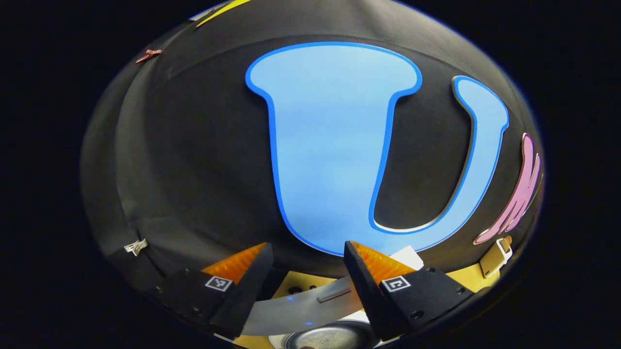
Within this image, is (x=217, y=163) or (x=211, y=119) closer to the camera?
(x=211, y=119)

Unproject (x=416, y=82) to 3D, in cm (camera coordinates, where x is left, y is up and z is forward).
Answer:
(-10.3, 10.7, 9.7)

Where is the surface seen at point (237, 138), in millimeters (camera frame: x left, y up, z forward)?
(90, 55, 170)

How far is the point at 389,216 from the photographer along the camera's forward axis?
17.2cm

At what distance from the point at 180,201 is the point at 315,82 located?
15.99 inches

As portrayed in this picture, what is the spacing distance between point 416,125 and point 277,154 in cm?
15.1

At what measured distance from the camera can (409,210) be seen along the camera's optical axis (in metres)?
0.16

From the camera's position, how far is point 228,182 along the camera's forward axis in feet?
0.68

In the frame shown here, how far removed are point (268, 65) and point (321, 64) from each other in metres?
0.06

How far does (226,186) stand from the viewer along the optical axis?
21.2 centimetres

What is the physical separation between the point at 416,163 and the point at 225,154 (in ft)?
0.77

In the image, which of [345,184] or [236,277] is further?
[345,184]

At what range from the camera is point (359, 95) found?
4.74 inches

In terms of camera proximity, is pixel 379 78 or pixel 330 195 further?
pixel 330 195

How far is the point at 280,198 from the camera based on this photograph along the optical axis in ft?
0.63

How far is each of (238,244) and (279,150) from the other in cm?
25.7

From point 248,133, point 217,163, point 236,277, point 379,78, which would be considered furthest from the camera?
point 217,163

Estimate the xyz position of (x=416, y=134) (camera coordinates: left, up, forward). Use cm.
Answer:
(-10.5, 5.0, 12.4)

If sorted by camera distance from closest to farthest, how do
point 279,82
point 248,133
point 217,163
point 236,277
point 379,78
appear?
point 236,277
point 379,78
point 279,82
point 248,133
point 217,163

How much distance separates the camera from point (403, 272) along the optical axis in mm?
75

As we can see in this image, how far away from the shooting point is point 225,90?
143 mm

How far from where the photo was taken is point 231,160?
187mm

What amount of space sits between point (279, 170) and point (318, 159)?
47 mm
